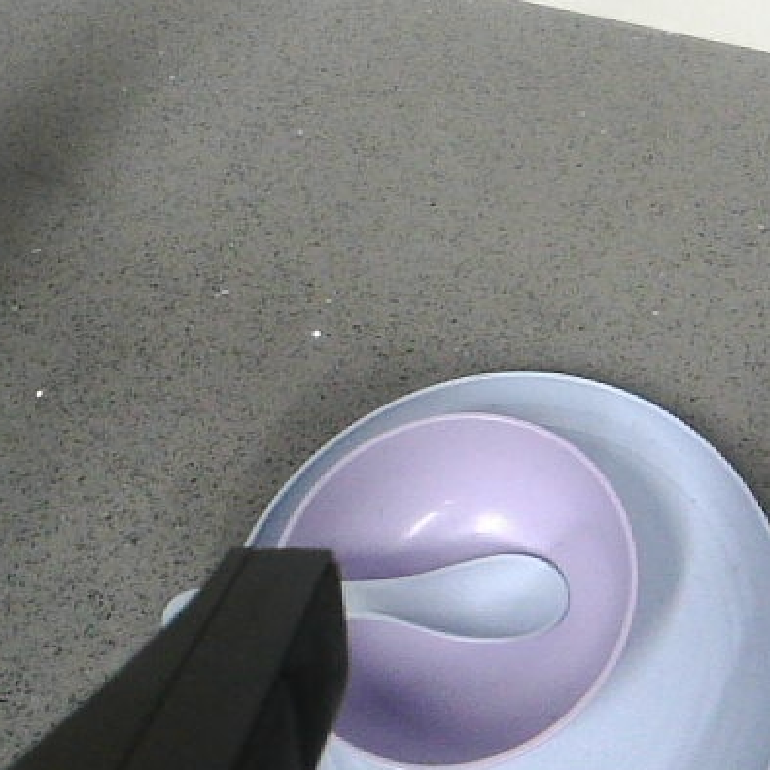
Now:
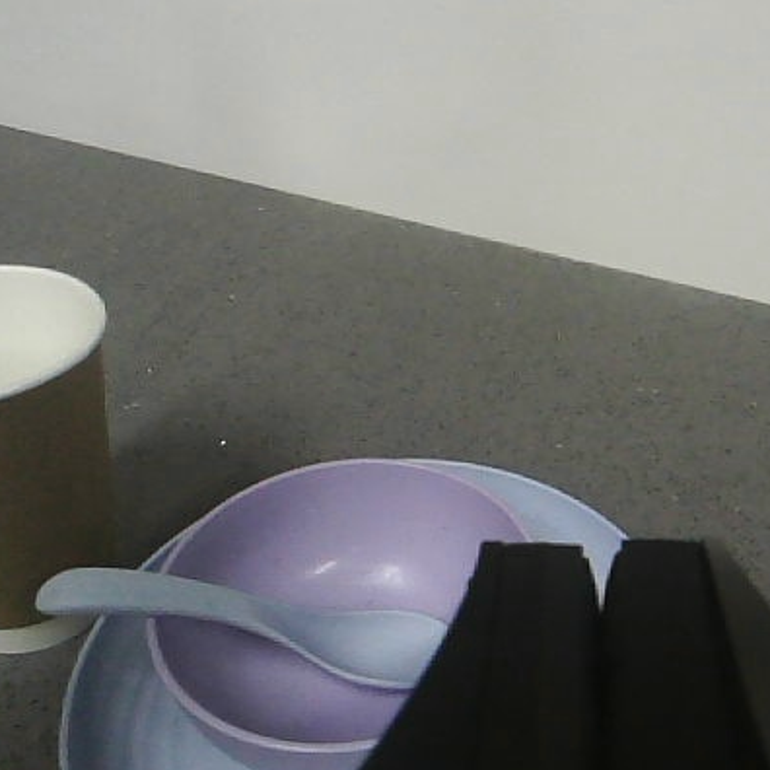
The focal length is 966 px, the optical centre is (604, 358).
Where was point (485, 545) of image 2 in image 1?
on the gripper
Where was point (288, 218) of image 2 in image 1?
[345, 5]
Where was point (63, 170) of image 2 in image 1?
out of view
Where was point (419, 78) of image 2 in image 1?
out of view
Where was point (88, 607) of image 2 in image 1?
hidden
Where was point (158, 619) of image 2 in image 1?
hidden
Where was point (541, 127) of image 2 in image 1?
out of view
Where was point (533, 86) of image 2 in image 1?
out of view
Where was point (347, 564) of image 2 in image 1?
[448, 507]
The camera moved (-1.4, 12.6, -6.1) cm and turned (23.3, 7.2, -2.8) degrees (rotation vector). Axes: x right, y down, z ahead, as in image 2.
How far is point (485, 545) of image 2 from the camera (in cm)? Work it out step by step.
Match in image 1: it moves with the camera, so can't triangulate
Depth by eye ≈ 11.1 cm
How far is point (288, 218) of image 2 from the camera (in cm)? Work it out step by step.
Match in image 1: (345, 5)
Lens distortion: small
With the camera's turn undone = (345, 5) rotated by (-23.3, -7.2, 2.8) degrees = (238, 392)
Disparity in y = 392 − 218 = 174 px
Pixels from centre = 392 − 358 = 34 px
Depth = (focal length × move down − pixels from centre × move ahead) / disparity = (966 × 12.6 − 34 × (-6.1)) / 174 = (12171.6 − (-207.4)) / 174 = 12379 / 174 = 71.1 cm
